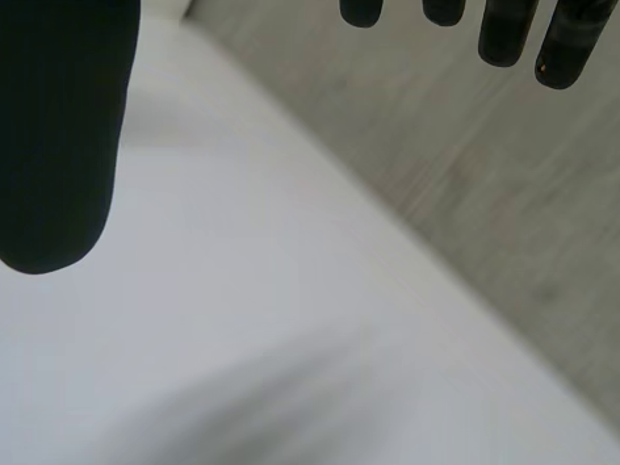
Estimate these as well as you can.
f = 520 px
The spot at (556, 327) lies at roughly 63.7 centimetres from the camera.
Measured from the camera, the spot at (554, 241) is 62.4 centimetres away.
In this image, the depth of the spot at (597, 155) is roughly 58.3 centimetres.
